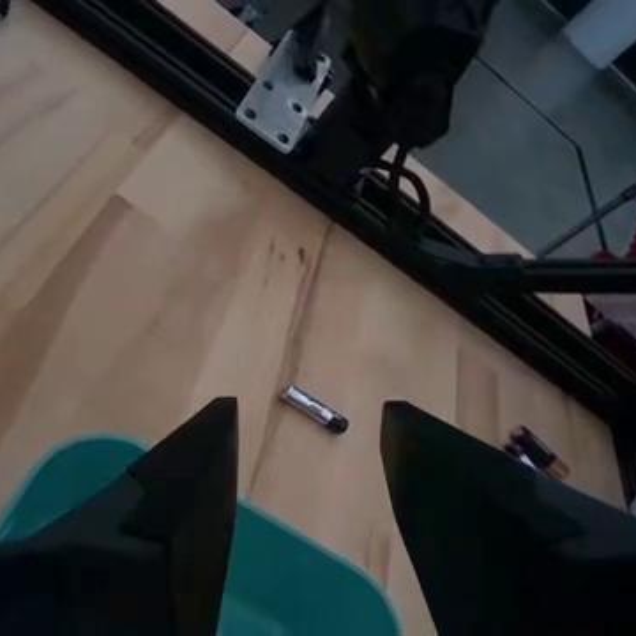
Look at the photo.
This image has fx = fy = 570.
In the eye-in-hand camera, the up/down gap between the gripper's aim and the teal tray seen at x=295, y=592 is 0.135 meters down.
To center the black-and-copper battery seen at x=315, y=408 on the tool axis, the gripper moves 0.024 meters right and 0.104 meters down.
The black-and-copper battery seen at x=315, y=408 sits 0.224 meters from the gripper's fingertips.
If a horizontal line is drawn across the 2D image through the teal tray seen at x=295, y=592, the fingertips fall above it.
